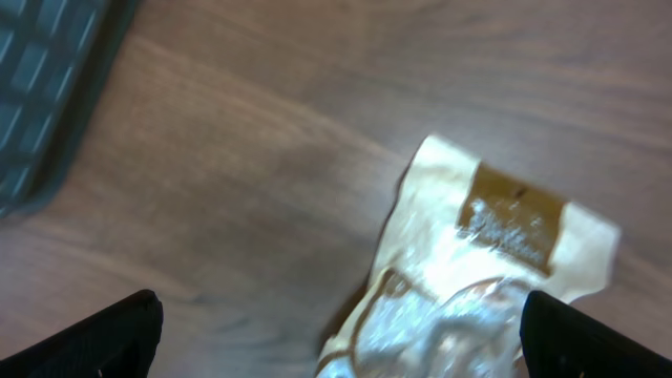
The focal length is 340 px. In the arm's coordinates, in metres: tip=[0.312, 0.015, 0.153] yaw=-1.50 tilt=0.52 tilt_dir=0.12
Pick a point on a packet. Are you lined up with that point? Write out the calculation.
Packet: pixel (488, 240)
Where the gripper would land: (340, 248)
Error right in the image ≈ 0.099 m
Error up in the image ≈ 0.009 m
Image right, in the arm's axes = (cos(yaw), sin(yaw)) = (cos(-1.50), sin(-1.50)) = (0.071, -0.997)
Image up, in the arm's axes = (-sin(yaw), cos(yaw)) = (0.997, 0.071)
Move = error right * image right + error up * image up = 0.099 * (0.071, -0.997) + 0.009 * (0.997, 0.071) = (0.016, -0.098) m
Goal = tip + move = (0.312, 0.015) + (0.016, -0.098) = (0.328, -0.083) m
Distance to move = sqrt(0.016^2 + (-0.098)^2) = 0.099 m
Lined up (within 0.02 m)? 0.099 >= 0.02, so no
